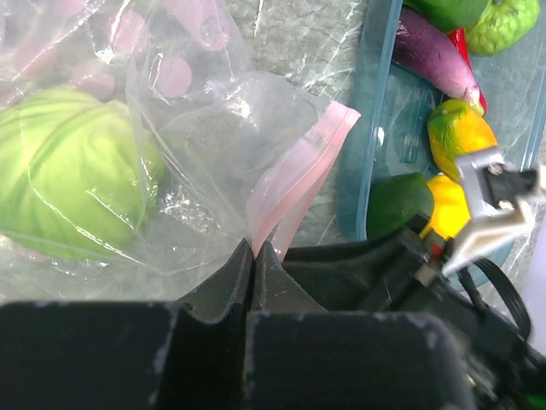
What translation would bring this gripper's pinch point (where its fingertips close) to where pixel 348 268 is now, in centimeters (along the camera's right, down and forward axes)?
(5.0, 1.8, 4.3)

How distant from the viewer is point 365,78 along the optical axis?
30.7 cm

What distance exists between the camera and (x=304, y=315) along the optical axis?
3.3 centimetres

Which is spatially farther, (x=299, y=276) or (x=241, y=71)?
(x=241, y=71)

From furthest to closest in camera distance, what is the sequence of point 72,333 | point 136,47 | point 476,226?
point 136,47 → point 476,226 → point 72,333

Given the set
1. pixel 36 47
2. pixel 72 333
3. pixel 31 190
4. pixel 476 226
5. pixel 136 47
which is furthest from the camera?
pixel 136 47

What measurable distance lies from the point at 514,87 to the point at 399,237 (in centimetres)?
44.7

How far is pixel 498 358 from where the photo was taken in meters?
0.17

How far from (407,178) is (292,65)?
0.530 feet

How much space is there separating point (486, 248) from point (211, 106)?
0.716 feet

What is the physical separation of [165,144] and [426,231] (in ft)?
0.65

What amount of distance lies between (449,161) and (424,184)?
0.203ft

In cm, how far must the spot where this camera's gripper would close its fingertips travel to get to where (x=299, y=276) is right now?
7.1

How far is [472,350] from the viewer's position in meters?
0.18

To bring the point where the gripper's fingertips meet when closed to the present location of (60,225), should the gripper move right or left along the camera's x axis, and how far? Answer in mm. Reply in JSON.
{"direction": "left", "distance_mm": 126}

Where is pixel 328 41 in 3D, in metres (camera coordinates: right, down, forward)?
(0.055, -0.160, 0.321)

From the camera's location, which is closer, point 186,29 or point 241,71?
point 186,29

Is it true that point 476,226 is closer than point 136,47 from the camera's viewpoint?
Yes

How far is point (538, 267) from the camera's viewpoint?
596 mm

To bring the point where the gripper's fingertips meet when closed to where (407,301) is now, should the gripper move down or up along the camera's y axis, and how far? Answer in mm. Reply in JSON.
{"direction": "down", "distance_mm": 32}

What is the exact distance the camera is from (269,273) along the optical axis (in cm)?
10.1

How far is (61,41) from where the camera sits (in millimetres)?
225

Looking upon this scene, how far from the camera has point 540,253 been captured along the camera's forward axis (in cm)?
59.3

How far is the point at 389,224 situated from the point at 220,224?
165 mm

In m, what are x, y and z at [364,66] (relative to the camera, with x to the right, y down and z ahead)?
(0.088, -0.134, 0.316)

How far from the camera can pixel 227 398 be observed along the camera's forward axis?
68 mm

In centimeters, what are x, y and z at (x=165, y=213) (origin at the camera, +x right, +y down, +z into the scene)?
(-8.8, 0.5, 27.7)
